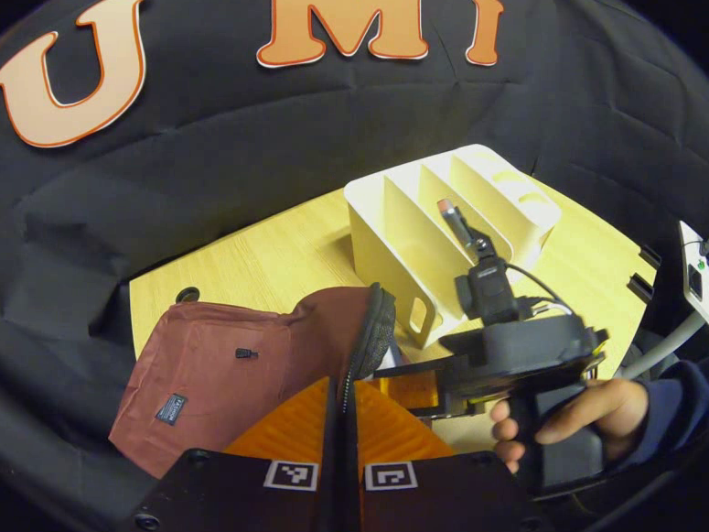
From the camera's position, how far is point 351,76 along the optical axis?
0.448 meters

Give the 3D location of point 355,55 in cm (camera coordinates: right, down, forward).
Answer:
(1.1, -43.7, 40.5)

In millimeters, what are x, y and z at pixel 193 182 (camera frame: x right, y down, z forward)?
(-297, -177, 465)

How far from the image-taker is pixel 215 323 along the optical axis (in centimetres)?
35.3

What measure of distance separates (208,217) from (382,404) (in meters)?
0.566

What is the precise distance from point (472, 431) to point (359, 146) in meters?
0.655

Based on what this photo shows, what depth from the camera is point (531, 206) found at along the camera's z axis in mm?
463

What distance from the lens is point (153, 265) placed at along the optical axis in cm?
55.7

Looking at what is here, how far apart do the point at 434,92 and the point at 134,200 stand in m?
0.694

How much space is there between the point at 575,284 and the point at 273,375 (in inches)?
22.94

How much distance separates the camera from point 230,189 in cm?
52.6

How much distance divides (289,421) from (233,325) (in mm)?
293

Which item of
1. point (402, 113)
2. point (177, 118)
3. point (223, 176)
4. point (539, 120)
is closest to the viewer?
point (177, 118)

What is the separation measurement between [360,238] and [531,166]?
3.704 ft

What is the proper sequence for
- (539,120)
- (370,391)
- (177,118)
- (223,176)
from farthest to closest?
(539,120), (223,176), (177,118), (370,391)

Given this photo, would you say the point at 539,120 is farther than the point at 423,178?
Yes

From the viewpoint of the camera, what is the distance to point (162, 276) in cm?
55.7

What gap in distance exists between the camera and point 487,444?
0.971 feet

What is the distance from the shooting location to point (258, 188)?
0.564 m

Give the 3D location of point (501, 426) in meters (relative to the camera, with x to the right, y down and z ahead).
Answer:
(0.099, 0.118, 0.148)

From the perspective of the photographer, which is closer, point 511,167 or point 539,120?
point 511,167

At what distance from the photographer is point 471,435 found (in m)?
0.309
